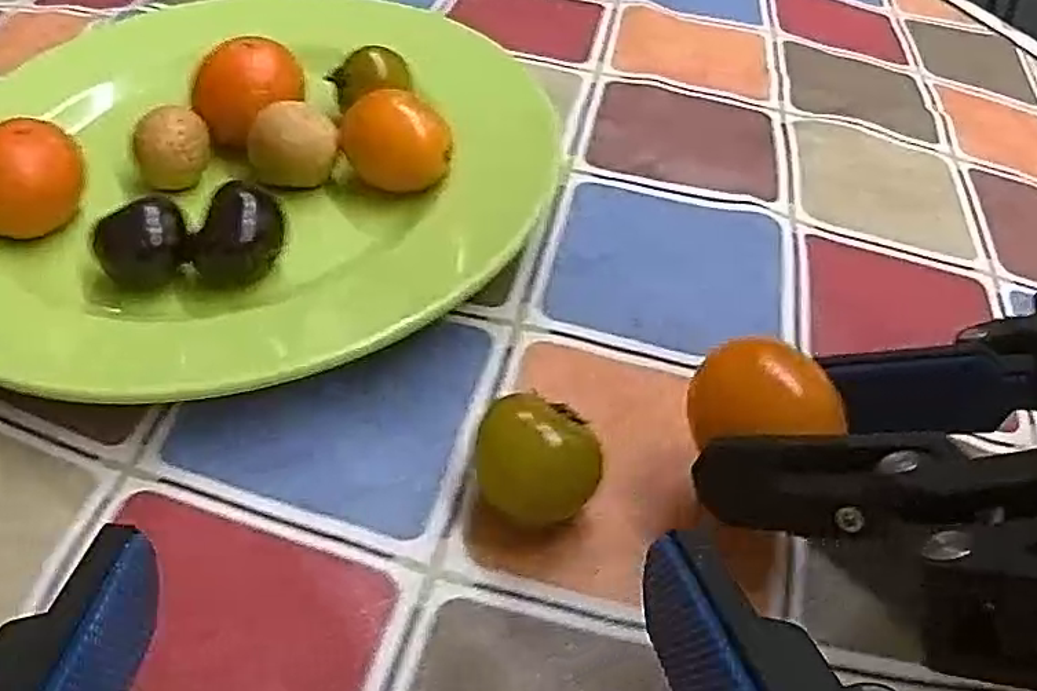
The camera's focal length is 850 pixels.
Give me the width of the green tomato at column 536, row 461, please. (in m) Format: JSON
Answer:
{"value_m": 0.027}
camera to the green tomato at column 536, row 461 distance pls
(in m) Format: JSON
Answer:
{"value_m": 0.168}
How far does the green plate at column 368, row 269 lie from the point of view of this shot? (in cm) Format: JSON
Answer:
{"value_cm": 22.4}
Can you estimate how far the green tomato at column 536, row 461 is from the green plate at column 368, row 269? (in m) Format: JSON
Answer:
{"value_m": 0.079}
